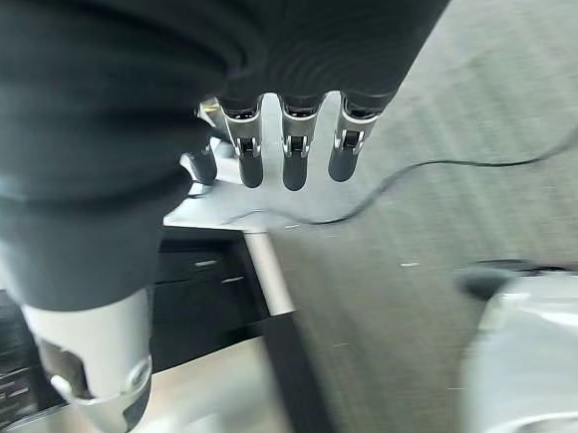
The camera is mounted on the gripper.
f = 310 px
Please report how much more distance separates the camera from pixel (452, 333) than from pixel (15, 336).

0.292 metres

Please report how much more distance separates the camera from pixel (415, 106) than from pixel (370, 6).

0.633 metres

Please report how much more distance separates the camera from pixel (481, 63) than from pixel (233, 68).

0.563 metres

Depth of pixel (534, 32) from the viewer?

0.588 metres

